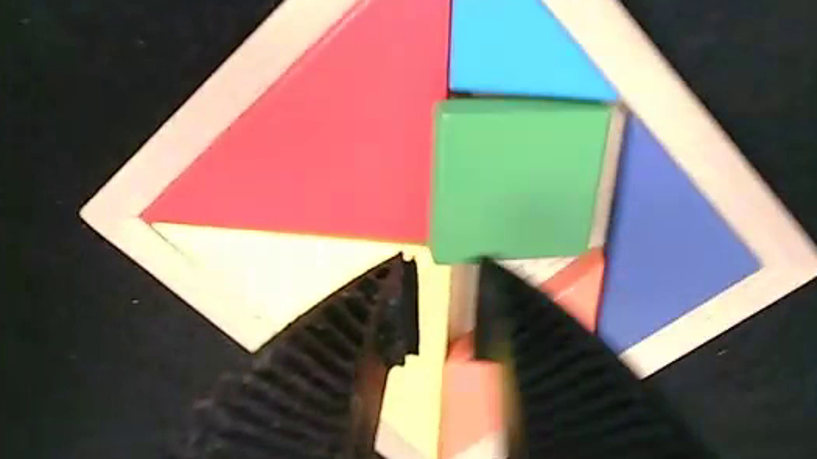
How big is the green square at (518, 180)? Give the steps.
Real size ≈ 4.1 cm
Edges: (433, 180), (613, 180)
Size in pixels = 613 − 433 = 180 px
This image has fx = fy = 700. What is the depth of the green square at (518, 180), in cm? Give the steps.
Distance from the camera = focal length × real size ÷ size in pixels = 700 × 4.1 ÷ 180 = 15.9 cm
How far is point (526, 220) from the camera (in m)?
0.153
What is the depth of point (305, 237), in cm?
16.6
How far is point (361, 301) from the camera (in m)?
0.117
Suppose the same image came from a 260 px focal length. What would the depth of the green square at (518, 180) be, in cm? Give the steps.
Distance from the camera = focal length × real size ÷ size in pixels = 260 × 4.1 ÷ 180 = 5.9 cm
